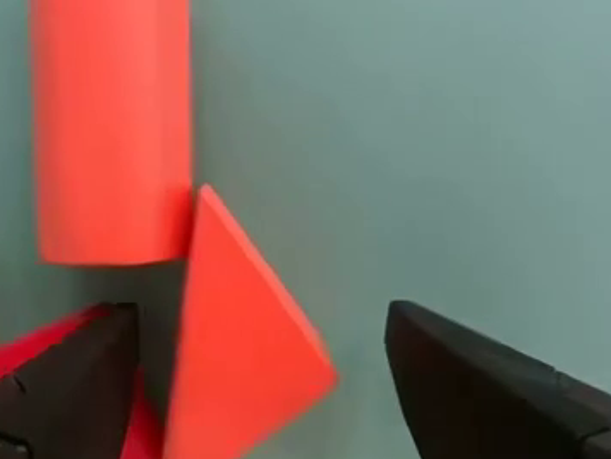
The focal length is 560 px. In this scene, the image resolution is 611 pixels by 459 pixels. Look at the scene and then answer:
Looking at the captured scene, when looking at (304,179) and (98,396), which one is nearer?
(98,396)

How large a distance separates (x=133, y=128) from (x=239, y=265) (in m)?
0.031

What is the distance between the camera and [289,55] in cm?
12.5

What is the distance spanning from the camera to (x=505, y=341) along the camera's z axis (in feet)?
0.436

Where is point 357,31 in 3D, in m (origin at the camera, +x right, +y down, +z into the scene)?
(0.011, -0.043, 0.126)

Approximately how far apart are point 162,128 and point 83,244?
2.6 cm

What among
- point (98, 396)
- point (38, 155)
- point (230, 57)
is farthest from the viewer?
point (230, 57)

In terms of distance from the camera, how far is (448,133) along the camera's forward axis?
5.08 inches

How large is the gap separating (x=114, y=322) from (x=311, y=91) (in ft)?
0.221

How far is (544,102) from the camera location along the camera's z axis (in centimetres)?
13.0

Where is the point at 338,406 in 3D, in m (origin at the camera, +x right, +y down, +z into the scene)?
(0.007, 0.041, 0.131)

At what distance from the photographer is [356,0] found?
12.6cm

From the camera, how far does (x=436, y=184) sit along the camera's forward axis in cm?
13.0

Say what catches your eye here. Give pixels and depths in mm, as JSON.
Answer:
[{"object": "orange triangle block", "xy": [235, 344], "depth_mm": 99}]

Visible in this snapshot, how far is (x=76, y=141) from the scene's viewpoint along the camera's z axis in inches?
3.75

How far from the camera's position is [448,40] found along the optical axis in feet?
0.419

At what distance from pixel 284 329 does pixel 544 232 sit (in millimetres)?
67

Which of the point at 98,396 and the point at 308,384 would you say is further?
the point at 308,384
